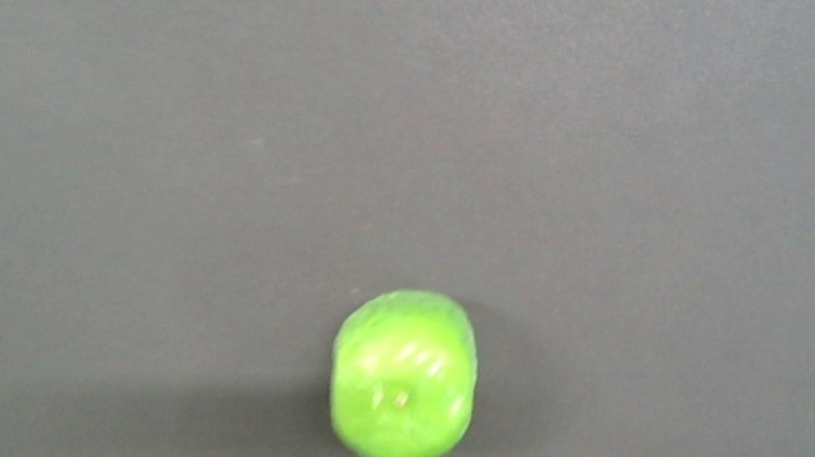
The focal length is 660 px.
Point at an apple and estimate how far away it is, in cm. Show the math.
Pixel: (402, 378)
Endpoints: (330, 373), (474, 384)
Apparent size = √((474 − 330)² + (384 − 373)²) = 144 px
Physical size ≈ 5.8 cm
Distance = focal length × physical size / apparent size = 660 × 5.8 / 144 = 26.6 cm
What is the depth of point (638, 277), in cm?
31.9
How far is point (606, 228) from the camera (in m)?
0.316
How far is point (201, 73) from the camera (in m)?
0.309
